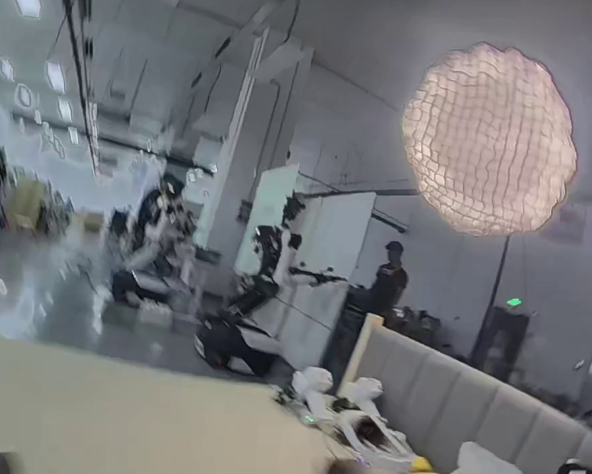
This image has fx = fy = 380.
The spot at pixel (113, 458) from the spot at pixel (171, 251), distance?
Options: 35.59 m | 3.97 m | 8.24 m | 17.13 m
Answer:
3.97 m
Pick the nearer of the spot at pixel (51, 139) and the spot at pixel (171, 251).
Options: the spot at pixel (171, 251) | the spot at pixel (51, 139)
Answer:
the spot at pixel (171, 251)
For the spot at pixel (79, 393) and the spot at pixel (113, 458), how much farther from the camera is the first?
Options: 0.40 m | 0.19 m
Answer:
0.19 m
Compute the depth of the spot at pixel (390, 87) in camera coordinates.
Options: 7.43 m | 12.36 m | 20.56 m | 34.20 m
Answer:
7.43 m
